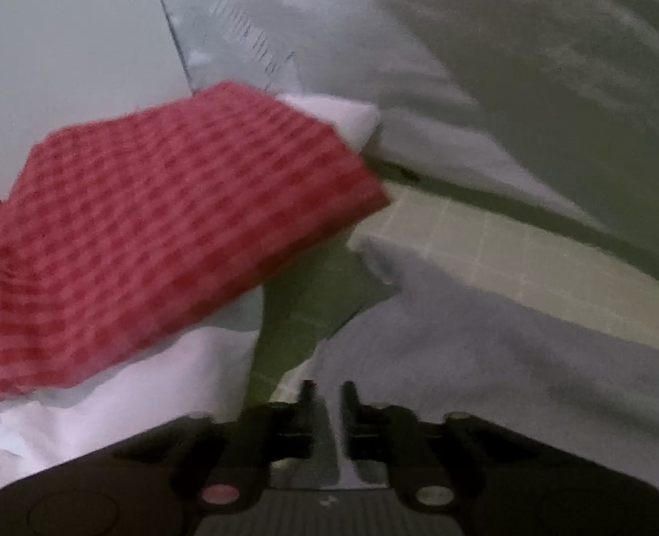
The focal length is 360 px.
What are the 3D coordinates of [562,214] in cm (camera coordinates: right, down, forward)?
(18.5, -4.7, 24.6)

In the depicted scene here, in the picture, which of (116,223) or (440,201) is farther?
(440,201)

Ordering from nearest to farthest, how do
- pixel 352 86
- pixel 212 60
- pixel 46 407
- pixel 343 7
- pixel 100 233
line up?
pixel 46 407
pixel 100 233
pixel 343 7
pixel 352 86
pixel 212 60

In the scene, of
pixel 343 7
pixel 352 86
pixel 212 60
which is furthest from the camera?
pixel 212 60

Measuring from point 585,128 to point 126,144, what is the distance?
11.93 inches

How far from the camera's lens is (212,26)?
300 mm

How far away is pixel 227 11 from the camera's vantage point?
10.89 inches

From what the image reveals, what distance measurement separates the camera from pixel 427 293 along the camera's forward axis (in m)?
0.22

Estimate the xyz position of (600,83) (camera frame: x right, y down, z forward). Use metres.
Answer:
(0.160, -0.115, 0.151)

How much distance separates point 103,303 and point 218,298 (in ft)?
0.20

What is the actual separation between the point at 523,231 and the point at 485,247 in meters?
0.04

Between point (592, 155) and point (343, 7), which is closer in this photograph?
point (592, 155)

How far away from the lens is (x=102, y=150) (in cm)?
20.4

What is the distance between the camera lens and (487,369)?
18.9 cm

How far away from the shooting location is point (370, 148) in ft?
1.00

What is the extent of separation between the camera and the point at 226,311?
0.15m

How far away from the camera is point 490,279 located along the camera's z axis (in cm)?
24.1

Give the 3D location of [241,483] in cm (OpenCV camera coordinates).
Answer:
(-1.7, 4.0, 5.8)

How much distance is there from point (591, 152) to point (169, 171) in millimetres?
267

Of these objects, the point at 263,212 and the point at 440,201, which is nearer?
the point at 263,212

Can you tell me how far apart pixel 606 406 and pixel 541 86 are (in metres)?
0.20

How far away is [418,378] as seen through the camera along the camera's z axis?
19.1cm

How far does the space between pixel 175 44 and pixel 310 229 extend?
0.37 m
